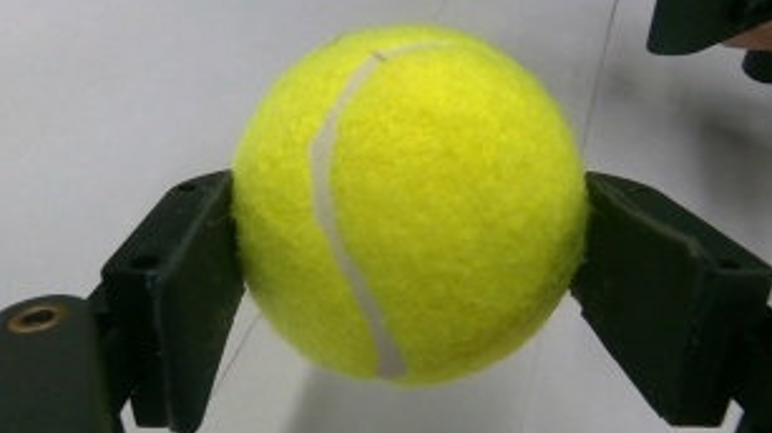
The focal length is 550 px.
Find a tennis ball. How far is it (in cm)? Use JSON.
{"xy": [411, 202], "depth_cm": 6.9}
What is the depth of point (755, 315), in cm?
6.8
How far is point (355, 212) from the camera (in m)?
0.07
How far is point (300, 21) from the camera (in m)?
0.27
